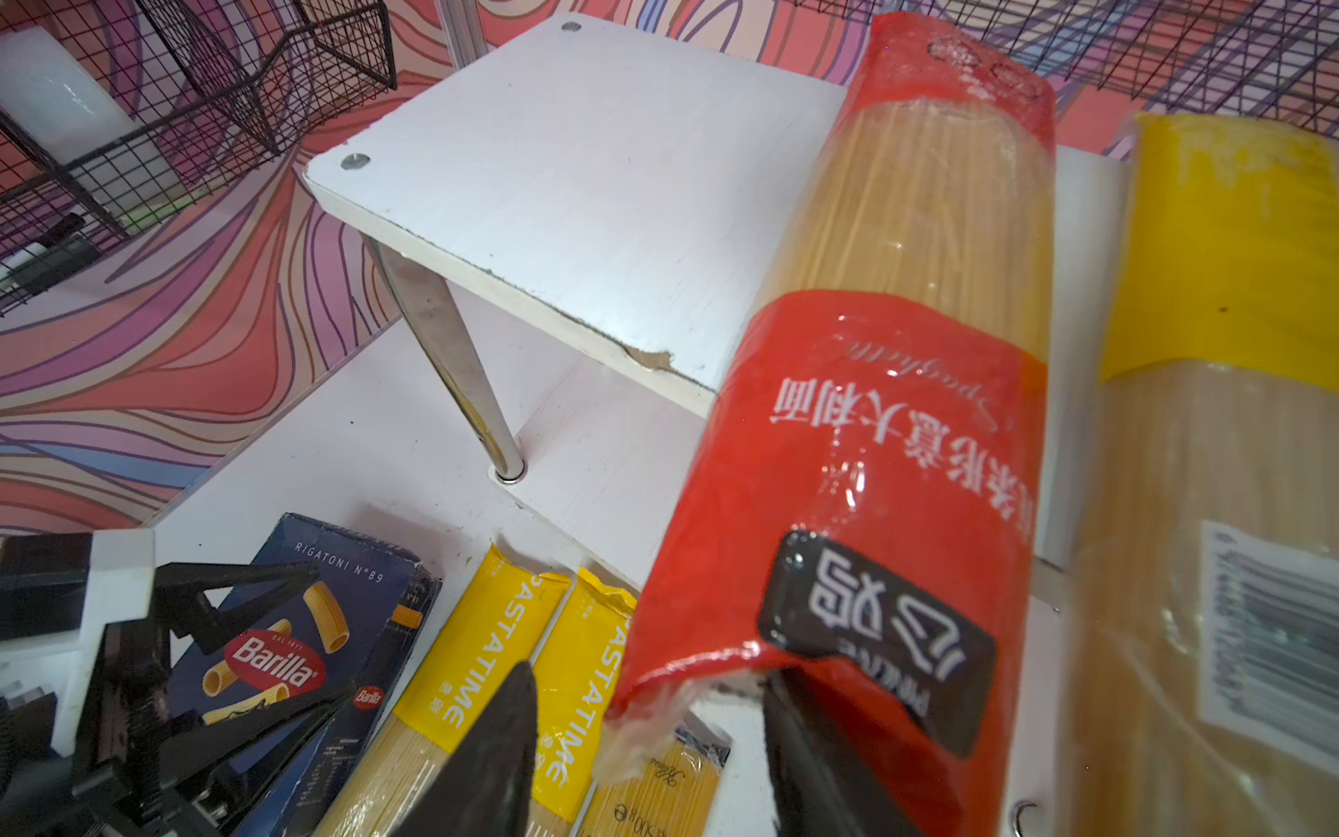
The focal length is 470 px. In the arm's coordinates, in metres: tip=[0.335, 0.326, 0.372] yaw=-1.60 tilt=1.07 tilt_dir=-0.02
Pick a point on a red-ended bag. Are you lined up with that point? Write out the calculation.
Red-ended bag: pixel (869, 435)
Where the gripper would land if lowered vertically: (636, 685)
Offset right in the picture ~ 0.047 m
Offset up in the picture ~ 0.038 m
Picture right, in the arm's axes = (cos(yaw), sin(yaw)) = (cos(-1.60), sin(-1.60)) = (-0.029, -1.000)
Picture up, in the arm's axes = (-sin(yaw), cos(yaw)) = (1.000, -0.029)
Move = offset right * picture right + offset up * picture up = 0.047 * (-0.029, -1.000) + 0.038 * (1.000, -0.029) = (0.037, -0.048) m
Target = tip + move = (0.335, 0.326) + (0.037, -0.048) = (0.372, 0.278) m
Distance to move = sqrt(0.037**2 + (-0.048)**2) = 0.061 m
Lined up (within 0.02 m)? 0.061 >= 0.02, so no
